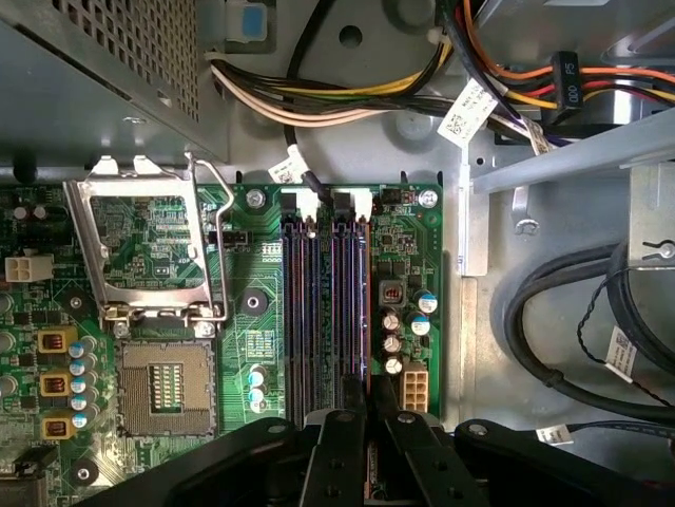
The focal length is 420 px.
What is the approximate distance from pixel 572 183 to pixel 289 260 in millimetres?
134

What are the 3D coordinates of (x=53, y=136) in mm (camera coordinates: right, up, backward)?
(-86, 37, -124)

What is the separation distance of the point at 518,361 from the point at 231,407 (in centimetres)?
13.4

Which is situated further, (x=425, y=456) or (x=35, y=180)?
(x=35, y=180)

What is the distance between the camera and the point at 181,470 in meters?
0.085

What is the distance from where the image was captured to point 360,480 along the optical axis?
80 millimetres

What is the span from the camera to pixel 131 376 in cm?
17.6

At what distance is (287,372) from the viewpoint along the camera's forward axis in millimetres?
171

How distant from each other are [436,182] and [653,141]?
4.29 inches

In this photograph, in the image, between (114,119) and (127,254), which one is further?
(127,254)

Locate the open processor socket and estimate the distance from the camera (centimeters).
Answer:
[162, 386], 17.8 centimeters

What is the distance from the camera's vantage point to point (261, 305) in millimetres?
177

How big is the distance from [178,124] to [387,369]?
0.386ft

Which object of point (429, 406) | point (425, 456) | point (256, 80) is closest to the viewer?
point (425, 456)

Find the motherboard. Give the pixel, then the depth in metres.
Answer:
[253,316], 0.178 metres

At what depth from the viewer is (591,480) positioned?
0.082 m

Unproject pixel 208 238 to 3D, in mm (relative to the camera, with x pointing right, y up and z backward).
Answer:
(-51, 8, -163)

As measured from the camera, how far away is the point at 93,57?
77mm

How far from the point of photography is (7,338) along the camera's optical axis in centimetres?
17.4
